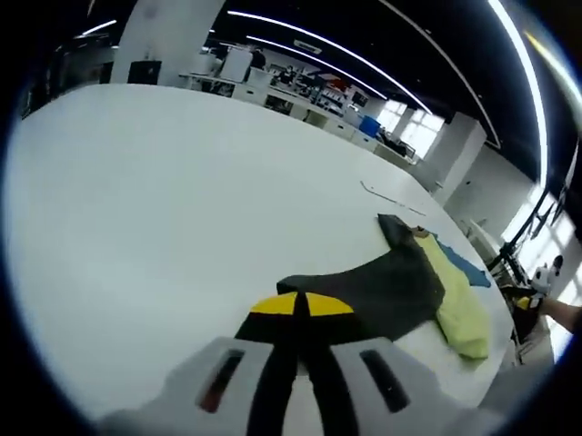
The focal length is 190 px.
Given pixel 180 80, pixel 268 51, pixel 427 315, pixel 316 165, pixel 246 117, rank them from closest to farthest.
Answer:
1. pixel 427 315
2. pixel 316 165
3. pixel 246 117
4. pixel 180 80
5. pixel 268 51

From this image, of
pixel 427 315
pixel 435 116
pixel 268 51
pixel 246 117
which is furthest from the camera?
pixel 268 51

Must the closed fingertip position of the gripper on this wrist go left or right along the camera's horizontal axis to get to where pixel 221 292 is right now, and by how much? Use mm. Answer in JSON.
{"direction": "left", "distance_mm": 62}

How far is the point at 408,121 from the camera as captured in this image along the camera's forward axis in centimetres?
525.8

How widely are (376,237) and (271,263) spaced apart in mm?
198

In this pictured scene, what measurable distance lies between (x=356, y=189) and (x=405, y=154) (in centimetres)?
285.5

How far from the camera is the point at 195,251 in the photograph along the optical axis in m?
0.16

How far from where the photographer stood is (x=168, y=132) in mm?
301

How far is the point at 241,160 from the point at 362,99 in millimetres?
5284

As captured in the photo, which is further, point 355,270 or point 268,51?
point 268,51

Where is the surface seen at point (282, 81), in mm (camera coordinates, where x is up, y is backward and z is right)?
(3668, -4413, -477)

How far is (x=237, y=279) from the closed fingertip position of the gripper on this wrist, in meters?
0.06

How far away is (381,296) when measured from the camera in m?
0.19

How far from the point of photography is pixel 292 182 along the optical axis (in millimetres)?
334

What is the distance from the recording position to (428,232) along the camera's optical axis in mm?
386

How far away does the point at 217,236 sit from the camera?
180 mm

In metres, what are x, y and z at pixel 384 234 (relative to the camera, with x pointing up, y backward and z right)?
(-0.040, -0.324, 0.154)

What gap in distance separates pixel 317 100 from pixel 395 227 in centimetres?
556.2

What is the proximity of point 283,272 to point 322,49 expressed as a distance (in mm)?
6558

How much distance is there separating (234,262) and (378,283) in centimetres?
16.3

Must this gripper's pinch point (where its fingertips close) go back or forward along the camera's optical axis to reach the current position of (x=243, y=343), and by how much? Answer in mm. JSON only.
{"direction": "back", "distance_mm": 66}

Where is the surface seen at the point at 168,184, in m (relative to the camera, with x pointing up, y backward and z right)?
(0.036, -0.201, -0.166)

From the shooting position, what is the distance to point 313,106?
7.642 feet

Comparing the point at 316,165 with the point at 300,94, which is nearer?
the point at 316,165

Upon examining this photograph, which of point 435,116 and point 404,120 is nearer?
point 435,116

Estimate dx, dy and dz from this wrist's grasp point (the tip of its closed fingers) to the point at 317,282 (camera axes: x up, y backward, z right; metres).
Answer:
(-0.017, -0.054, 0.020)

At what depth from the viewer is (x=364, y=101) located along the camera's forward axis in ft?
14.28
